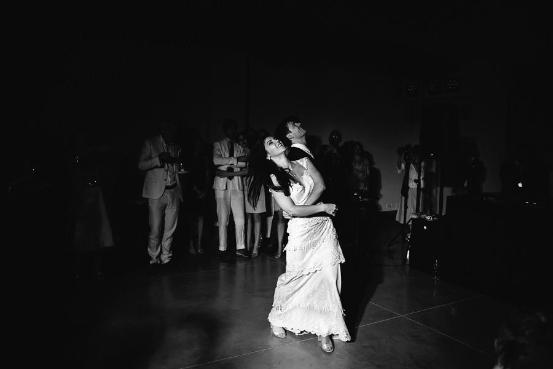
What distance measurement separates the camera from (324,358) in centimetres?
290

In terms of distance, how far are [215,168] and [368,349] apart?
3.91m

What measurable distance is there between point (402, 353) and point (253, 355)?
1.09 metres

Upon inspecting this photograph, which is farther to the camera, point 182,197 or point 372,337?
point 182,197

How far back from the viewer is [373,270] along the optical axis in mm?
5141

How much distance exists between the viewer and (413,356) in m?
2.96

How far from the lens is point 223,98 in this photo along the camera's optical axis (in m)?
7.02

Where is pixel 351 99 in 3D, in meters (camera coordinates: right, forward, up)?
(1.65, 8.98, 1.86)

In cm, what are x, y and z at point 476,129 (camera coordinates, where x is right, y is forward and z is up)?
(426, 873, 117)

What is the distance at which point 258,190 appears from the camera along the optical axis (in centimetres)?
301

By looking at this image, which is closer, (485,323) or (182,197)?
(485,323)

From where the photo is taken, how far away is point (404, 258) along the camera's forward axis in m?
5.65

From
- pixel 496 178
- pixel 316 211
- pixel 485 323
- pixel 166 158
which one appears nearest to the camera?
pixel 316 211

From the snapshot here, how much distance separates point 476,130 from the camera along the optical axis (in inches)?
344

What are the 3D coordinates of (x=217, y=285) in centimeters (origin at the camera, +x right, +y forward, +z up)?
(-64, 449, -110)

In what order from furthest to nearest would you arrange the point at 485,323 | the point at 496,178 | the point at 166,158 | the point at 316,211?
1. the point at 496,178
2. the point at 166,158
3. the point at 485,323
4. the point at 316,211

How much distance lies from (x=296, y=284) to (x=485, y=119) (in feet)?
23.7

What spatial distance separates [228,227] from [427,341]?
387 centimetres

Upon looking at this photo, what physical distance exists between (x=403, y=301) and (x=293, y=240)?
1721 mm

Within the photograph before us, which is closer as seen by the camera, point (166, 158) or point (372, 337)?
point (372, 337)

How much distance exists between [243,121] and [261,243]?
89.1 inches

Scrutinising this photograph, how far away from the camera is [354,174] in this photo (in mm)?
7160

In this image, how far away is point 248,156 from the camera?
214 inches
